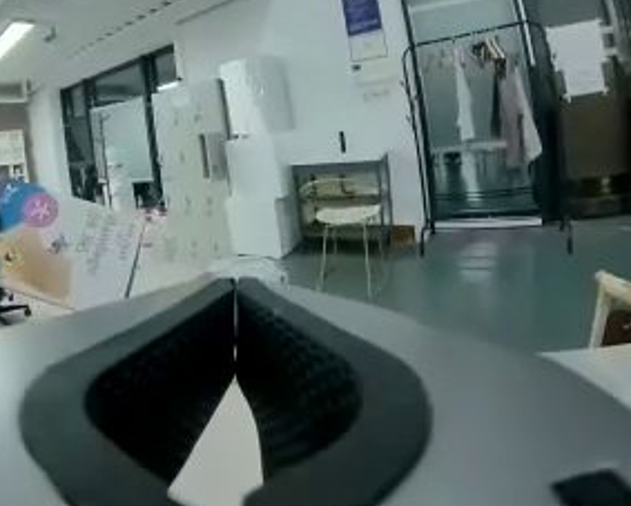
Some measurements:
> Compared to the package near (54, 241), how much farther from the lens is pixel (395, 117), in m?
2.23m.
> Given pixel (217, 188) and pixel (45, 110), return the one farther from the camera.
Pixel (45, 110).
> Say which is nearer to the lens: pixel (502, 224) or pixel (542, 130).
Pixel (542, 130).
> What distance is pixel (435, 253) from the camera at, in m?
2.54m.
> Is the separation between pixel (45, 103) and the camera under 6m?
Yes.
